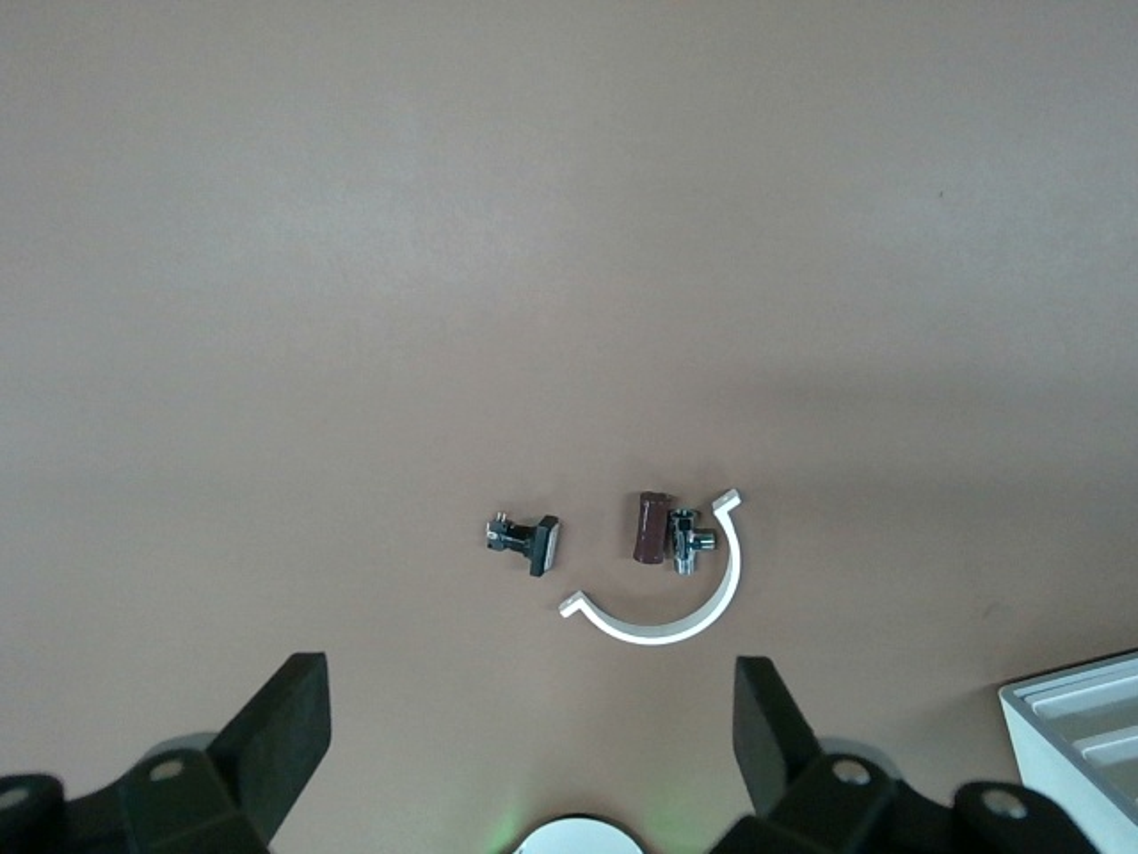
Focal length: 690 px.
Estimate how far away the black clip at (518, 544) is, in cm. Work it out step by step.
Real span ≈ 6.4 cm
Edges: (488, 542), (556, 547)
Span in the image = sqrt((556 - 488)^2 + (547 - 542)^2) = 68 px
Distance from the camera = focal length * real span / span in the image = 690 * 6.4 / 68 = 64.9 cm
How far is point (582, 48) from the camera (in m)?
0.57
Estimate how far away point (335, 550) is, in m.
0.67
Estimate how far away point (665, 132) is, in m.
0.58
